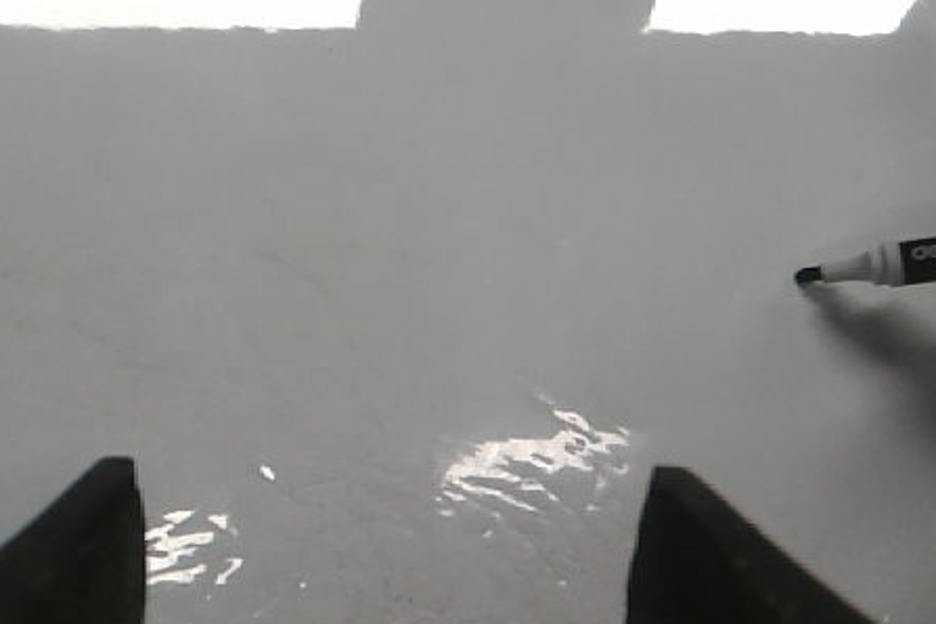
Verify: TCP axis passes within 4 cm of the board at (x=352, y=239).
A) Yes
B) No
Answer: A
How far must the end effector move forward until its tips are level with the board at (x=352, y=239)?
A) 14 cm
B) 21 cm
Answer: A
